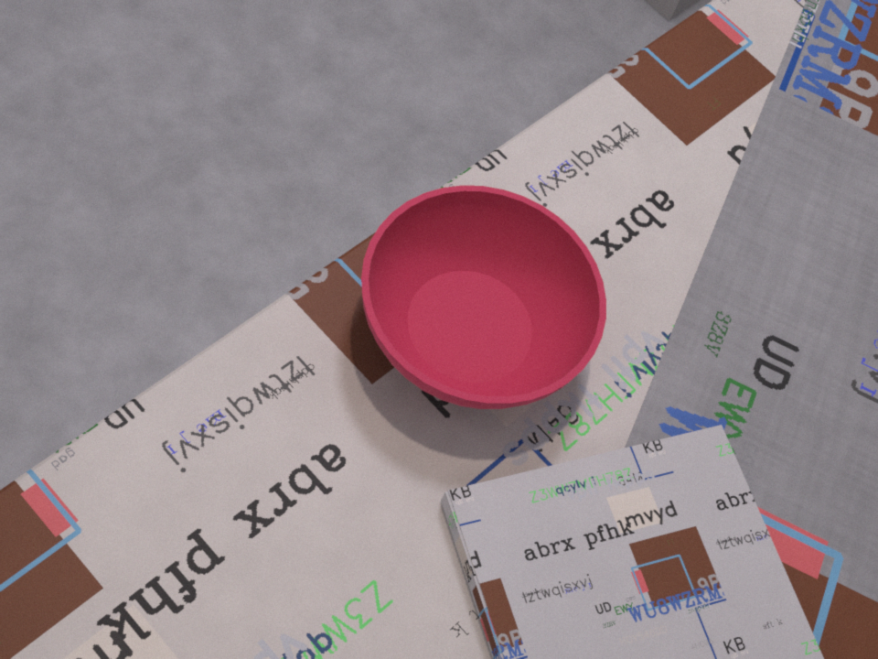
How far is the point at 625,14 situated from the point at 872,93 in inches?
49.85

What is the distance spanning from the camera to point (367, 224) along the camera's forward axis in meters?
1.634

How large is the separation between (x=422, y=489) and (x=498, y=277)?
0.107 m

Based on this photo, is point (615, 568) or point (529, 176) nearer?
point (615, 568)

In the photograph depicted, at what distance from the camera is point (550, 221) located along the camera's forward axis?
0.556 m

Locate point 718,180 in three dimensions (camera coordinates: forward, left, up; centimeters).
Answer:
(62.9, -13.7, 7.3)

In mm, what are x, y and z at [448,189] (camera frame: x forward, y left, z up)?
(552, -4, 60)

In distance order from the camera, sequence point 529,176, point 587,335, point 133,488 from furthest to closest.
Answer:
point 529,176, point 587,335, point 133,488

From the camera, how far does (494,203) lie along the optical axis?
0.560 metres

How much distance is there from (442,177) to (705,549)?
1.211 metres

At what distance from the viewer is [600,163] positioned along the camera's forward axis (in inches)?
24.40

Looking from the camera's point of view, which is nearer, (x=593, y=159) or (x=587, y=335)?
(x=587, y=335)

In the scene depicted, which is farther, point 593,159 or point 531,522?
point 593,159

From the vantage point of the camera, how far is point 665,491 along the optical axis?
20.85 inches

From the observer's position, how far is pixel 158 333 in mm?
1508

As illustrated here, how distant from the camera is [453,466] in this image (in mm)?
530

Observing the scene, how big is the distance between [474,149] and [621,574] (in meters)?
1.261

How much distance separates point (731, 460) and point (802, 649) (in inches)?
3.21

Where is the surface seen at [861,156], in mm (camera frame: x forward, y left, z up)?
(653, -214, 88)

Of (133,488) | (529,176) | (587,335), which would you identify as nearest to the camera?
(133,488)

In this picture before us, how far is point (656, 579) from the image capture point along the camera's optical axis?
20.10 inches

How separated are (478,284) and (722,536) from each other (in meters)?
0.150

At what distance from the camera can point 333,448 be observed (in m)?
0.524
